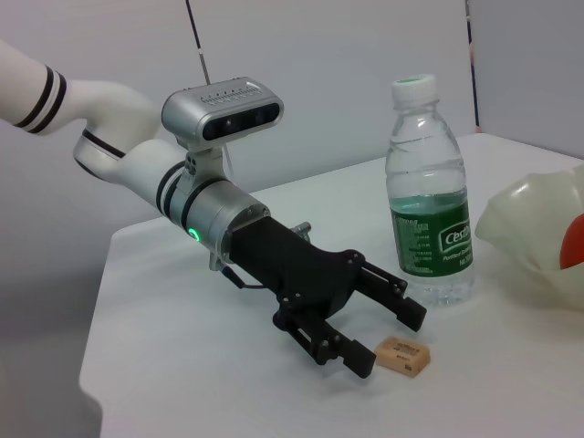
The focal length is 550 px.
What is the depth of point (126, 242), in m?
0.746
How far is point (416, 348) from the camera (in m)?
0.381
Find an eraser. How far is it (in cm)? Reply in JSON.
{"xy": [403, 357], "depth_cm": 37.5}
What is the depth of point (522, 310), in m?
0.419
